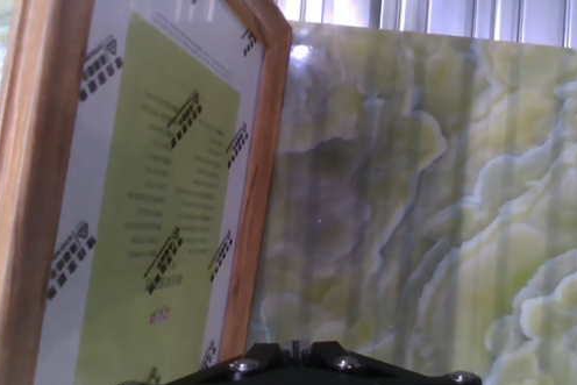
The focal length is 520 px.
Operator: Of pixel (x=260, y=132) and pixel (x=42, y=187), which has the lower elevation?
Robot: Pixel (x=260, y=132).
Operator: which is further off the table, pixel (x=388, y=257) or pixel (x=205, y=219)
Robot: Pixel (x=205, y=219).
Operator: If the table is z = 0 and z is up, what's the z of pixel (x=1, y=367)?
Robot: 9.6 inches.
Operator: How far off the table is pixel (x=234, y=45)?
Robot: 3.3 inches.
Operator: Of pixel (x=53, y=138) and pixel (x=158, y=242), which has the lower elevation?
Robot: Pixel (x=158, y=242).
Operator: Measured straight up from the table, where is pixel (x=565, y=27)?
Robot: 0.0 inches.
